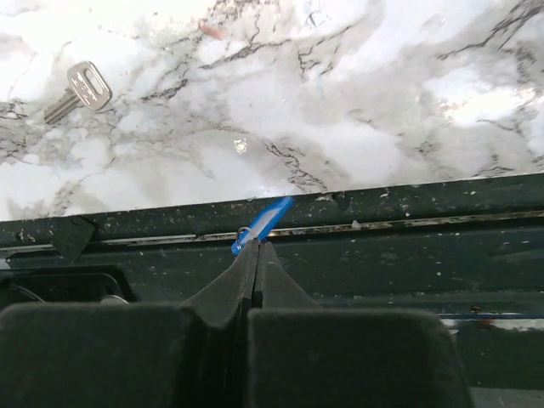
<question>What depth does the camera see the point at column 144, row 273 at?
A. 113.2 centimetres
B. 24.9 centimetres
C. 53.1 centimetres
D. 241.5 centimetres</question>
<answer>B</answer>
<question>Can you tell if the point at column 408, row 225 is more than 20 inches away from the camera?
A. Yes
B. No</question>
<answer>B</answer>
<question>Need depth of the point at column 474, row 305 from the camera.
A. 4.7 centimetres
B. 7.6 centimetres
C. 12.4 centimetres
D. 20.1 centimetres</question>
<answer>D</answer>
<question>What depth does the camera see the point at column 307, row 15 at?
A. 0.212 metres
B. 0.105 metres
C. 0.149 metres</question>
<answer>C</answer>
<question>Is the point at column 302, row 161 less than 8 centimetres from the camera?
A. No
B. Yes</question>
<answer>A</answer>
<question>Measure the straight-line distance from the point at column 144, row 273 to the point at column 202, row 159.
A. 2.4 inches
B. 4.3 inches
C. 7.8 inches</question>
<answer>B</answer>
